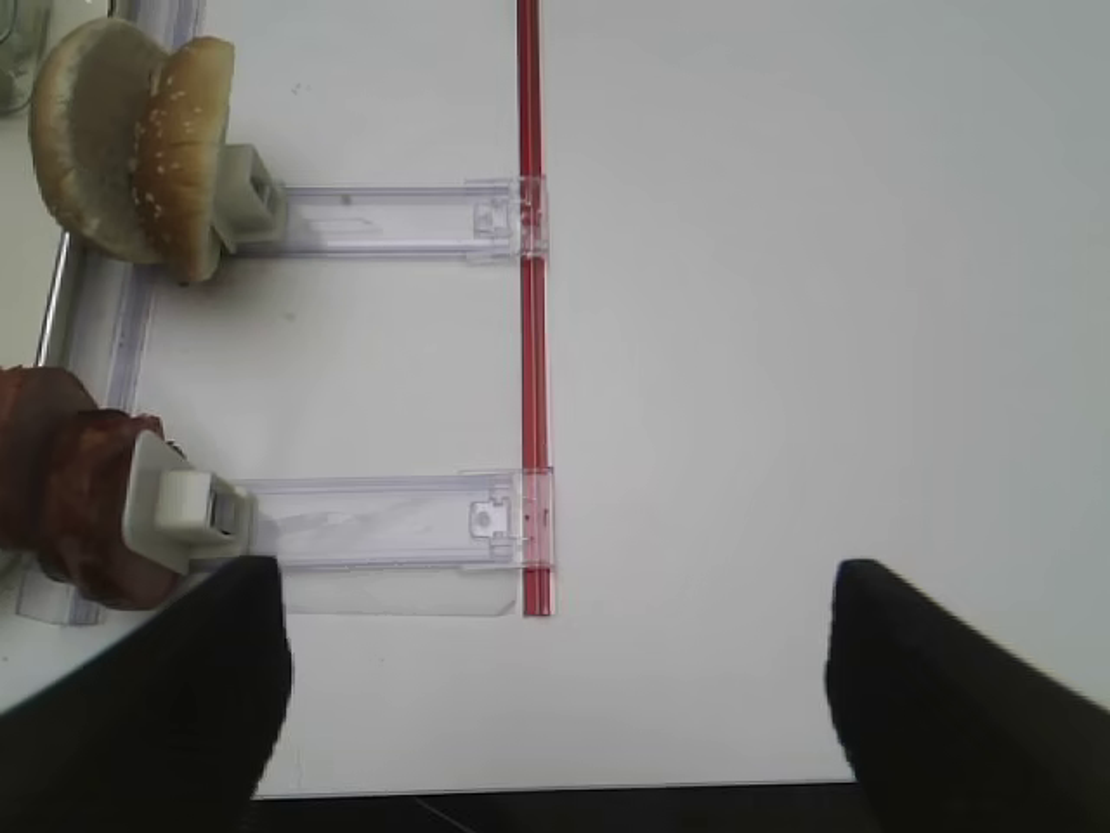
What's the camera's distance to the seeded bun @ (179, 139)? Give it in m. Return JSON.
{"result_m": 0.29}
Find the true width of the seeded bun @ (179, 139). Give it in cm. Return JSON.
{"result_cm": 3}
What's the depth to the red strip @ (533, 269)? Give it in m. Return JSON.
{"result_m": 0.37}
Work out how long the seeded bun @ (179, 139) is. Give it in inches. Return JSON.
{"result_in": 3}
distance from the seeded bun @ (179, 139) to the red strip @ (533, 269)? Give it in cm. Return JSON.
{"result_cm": 14}
